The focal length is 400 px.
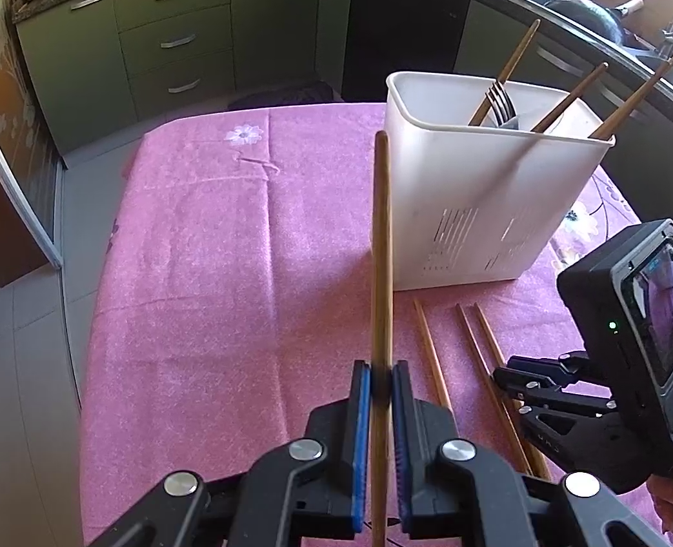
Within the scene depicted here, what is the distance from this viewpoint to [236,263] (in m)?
0.325

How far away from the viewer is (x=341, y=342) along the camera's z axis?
0.287 metres

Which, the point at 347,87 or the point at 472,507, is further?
the point at 347,87

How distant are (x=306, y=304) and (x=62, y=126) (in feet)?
5.565

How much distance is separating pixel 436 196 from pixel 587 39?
0.750 meters

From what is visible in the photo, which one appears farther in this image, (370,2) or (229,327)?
(370,2)

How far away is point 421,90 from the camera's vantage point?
8.85 inches

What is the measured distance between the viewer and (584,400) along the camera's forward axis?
0.175 m

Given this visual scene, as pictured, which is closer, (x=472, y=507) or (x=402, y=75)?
(x=472, y=507)

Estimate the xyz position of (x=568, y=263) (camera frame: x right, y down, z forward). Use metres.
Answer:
(0.225, -0.010, 0.341)

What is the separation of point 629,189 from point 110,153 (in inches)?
75.34

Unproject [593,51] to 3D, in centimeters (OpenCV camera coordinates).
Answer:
(51.7, -46.7, 59.6)

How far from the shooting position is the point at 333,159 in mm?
409

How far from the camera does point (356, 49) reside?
1409 millimetres

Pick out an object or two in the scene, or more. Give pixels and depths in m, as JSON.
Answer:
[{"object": "bin", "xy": [486, 196], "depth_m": 0.228}, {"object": "fork", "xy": [502, 102], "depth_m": 0.225}, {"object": "cloth", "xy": [228, 267], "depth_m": 0.322}]

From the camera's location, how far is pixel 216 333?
0.941ft

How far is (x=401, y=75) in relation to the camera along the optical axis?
21.6 centimetres

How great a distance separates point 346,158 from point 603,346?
1.097 feet
